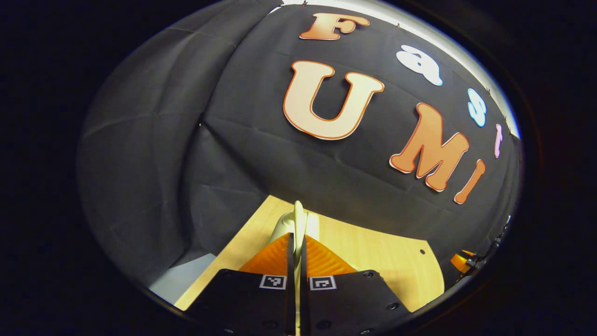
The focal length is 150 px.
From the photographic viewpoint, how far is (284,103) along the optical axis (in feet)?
1.588

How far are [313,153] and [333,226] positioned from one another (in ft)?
1.306

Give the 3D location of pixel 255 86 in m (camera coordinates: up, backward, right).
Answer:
(0.372, -0.474, -0.164)

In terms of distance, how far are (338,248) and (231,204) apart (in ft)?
1.924

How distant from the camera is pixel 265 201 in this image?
67.9cm

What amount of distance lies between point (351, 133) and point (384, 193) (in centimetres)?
32.2

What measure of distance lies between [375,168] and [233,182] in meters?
0.645

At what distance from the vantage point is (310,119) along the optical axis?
0.491 meters

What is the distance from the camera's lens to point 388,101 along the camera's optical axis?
387mm

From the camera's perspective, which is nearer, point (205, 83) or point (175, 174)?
point (205, 83)

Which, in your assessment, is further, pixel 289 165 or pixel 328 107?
pixel 289 165

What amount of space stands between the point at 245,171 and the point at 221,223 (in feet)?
1.304

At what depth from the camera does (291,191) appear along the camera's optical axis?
2.177 feet

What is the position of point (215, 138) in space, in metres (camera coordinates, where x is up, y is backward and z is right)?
(0.169, -0.597, -0.379)

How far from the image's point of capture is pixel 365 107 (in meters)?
0.420

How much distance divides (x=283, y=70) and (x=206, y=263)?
1.326 m

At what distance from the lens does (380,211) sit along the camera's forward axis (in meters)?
0.595

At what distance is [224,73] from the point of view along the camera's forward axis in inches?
18.13

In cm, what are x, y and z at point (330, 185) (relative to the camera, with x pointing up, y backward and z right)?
(-6.5, -59.5, 13.1)

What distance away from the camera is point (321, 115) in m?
0.476

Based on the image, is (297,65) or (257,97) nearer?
(297,65)
